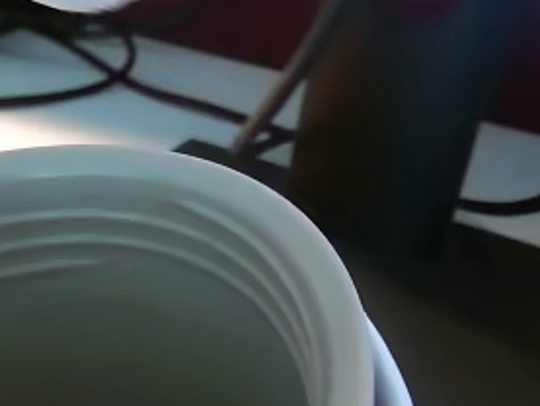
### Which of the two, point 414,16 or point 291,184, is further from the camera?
Point 291,184

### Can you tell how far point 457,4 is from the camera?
Approximately 23.9 cm

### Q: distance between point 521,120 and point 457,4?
Approximately 24.1 cm

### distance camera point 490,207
Approximately 29.2 cm

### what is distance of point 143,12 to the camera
Approximately 52.3 cm

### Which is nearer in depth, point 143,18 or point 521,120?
Point 521,120

